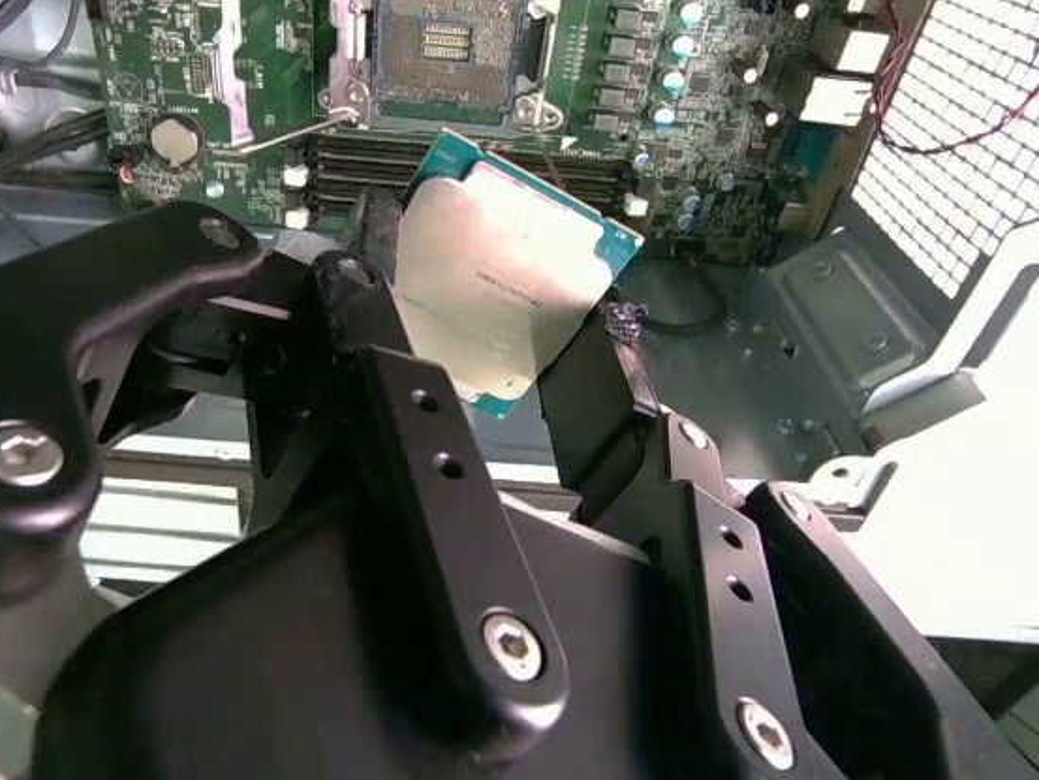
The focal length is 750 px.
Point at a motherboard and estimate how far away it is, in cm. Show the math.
Pixel: (666, 46)
Edge pixels: (102, 70), (874, 70)
Span in pixels = 874 - 102 = 772 px
True span ~ 30.3 cm
Distance = focal length * true span / span in pixels = 750 * 30.3 / 772 = 29.4 cm
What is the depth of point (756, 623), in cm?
8.0
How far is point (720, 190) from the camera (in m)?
0.33
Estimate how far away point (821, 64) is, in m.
0.28
